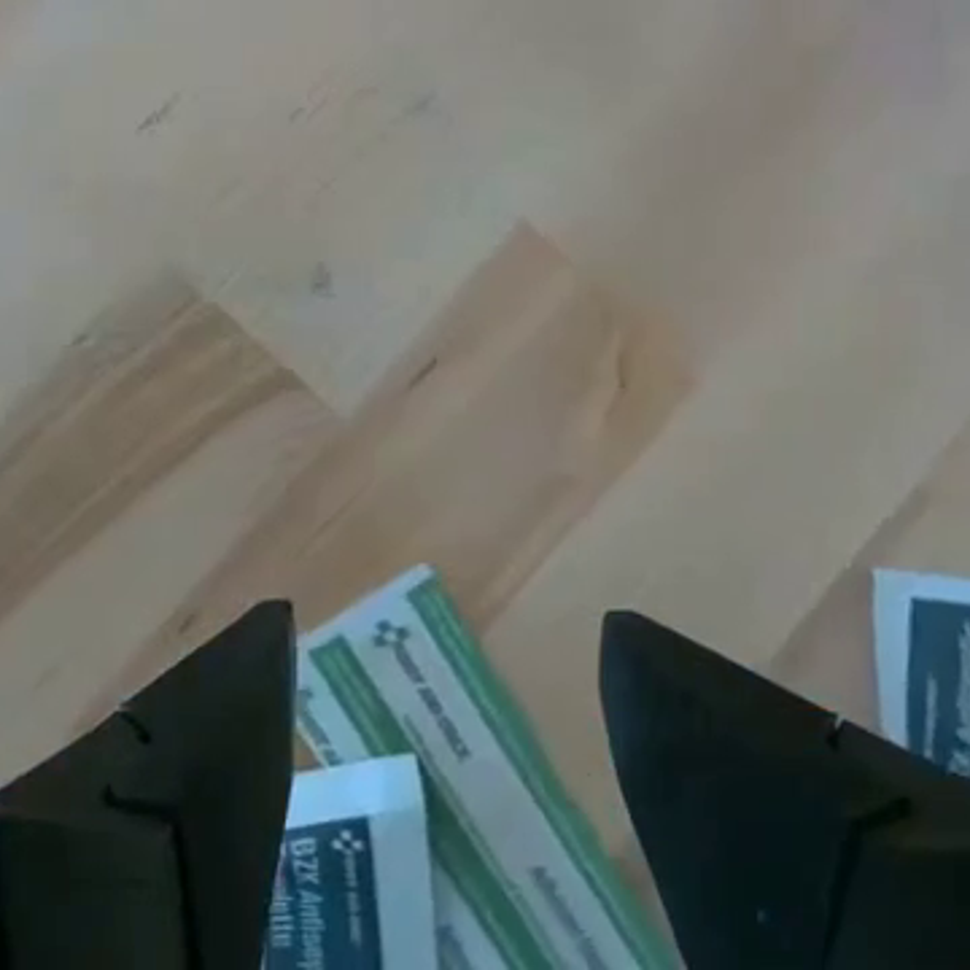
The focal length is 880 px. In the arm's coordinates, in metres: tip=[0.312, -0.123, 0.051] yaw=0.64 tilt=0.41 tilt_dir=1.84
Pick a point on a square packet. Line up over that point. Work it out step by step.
Square packet: at (359, 877)
Where the gripper would land: (399, 610)
Error right in the image ≈ -0.008 m
Error up in the image ≈ -0.045 m
Image right, in the arm's axes = (cos(yaw), sin(yaw)) = (cos(0.64), sin(0.64)) = (0.802, 0.597)
Image up, in the arm's axes = (-sin(yaw), cos(yaw)) = (-0.597, 0.802)
Move = error right × image right + error up × image up = -0.008 × (0.802, 0.597) + (-0.045) × (-0.597, 0.802) = (0.020, -0.041) m
Target = tip + move = (0.312, -0.123) + (0.020, -0.041) = (0.332, -0.164) m
Length of the move = √(0.020² + (-0.041)²) = 0.046 m
Lined up already (within 0.02 m)? 0.046 ≥ 0.02, so no
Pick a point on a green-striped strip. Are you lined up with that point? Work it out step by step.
Green-striped strip: at (437, 715)
Where the gripper would land: (399, 610)
Error right in the image ≈ 0.006 m
Error up in the image ≈ -0.018 m
Image right, in the arm's axes = (cos(yaw), sin(yaw)) = (cos(0.64), sin(0.64)) = (0.802, 0.597)
Image up, in the arm's axes = (-sin(yaw), cos(yaw)) = (-0.597, 0.802)
Move = error right × image right + error up × image up = 0.006 × (0.802, 0.597) + (-0.018) × (-0.597, 0.802) = (0.016, -0.011) m
Target = tip + move = (0.312, -0.123) + (0.016, -0.011) = (0.328, -0.134) m
Length of the move = √(0.016² + (-0.011)²) = 0.019 m
Lined up (within 0.02 m)? 0.019 < 0.02, so yes
